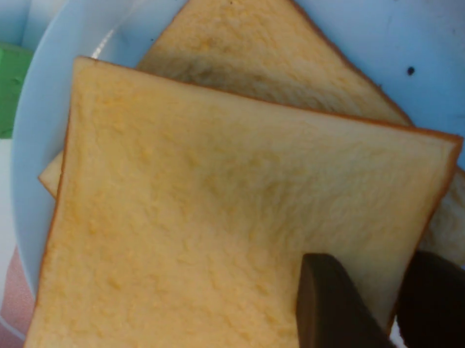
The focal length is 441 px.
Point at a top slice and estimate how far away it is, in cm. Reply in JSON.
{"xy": [223, 201], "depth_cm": 12.5}
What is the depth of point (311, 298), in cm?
9.9
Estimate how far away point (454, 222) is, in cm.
11.9
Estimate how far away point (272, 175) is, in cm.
12.1
